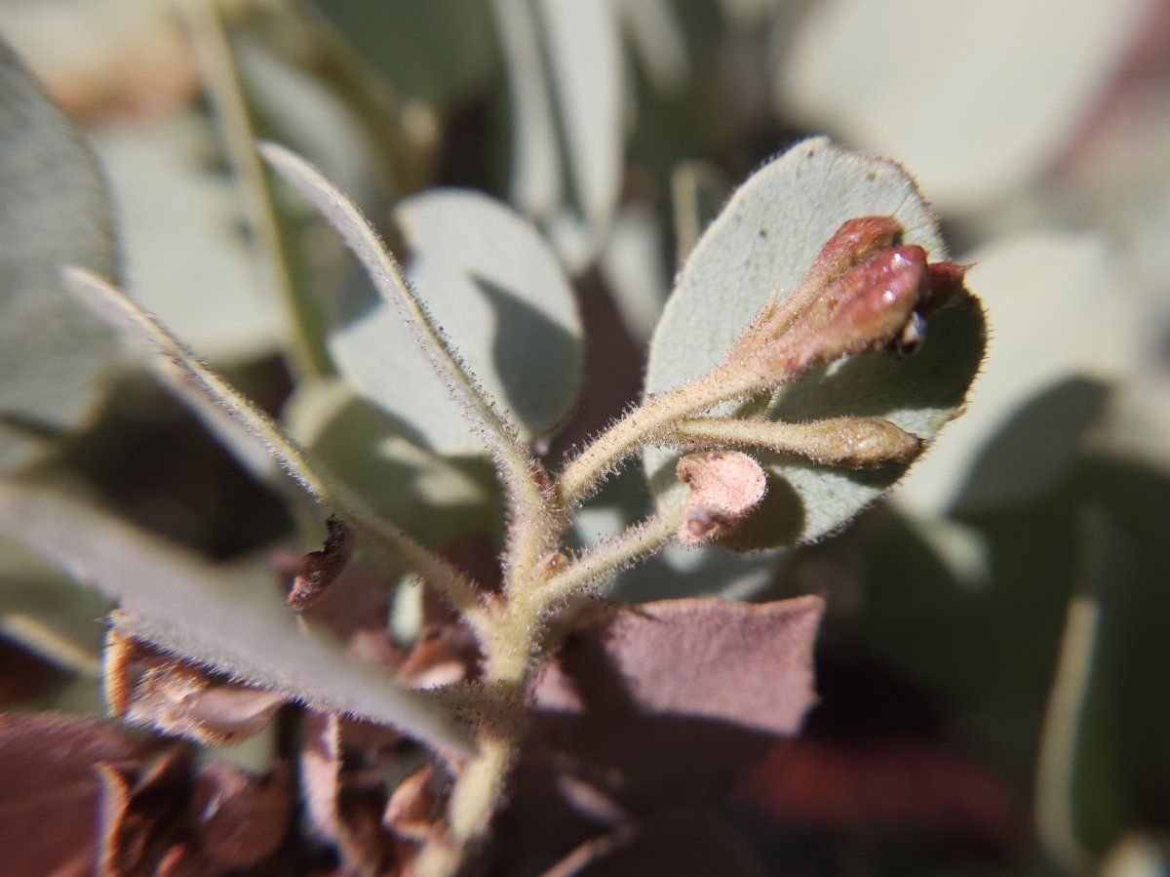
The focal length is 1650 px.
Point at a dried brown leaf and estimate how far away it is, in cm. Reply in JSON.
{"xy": [656, 714], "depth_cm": 10.3}
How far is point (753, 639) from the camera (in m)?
0.098
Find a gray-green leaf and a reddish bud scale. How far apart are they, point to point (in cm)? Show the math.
Gray-green leaf: at (841, 387), depth ≈ 9.3 cm
Reddish bud scale: at (856, 310), depth ≈ 8.4 cm
Gap in the image plane ≈ 0.4 cm
Depth gap = 9.3 - 8.4 = 0.9 cm
Distance = √(gap in the image plane² + depth gap²) = √(0.4² + 0.9²) = 1.0 cm
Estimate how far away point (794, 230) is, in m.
0.095
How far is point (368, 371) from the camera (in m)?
0.107
